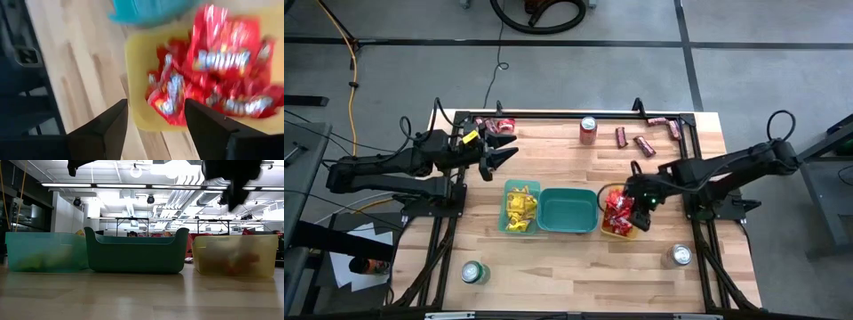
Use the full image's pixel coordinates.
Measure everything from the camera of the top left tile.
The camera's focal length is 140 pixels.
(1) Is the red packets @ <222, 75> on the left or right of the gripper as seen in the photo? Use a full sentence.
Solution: With respect to the fingers, the red packets @ <222, 75> is located on the right.
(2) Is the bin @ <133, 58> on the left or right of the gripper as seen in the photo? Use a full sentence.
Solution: With respect to the fingers, the bin @ <133, 58> is located on the left.
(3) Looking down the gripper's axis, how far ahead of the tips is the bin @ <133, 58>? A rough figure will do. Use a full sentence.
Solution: Measured along the approach axis, the fingertips are short of the bin @ <133, 58> by 6 inches.
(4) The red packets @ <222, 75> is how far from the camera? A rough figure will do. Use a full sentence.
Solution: Looking through the camera, the red packets @ <222, 75> is about 6 inches away.
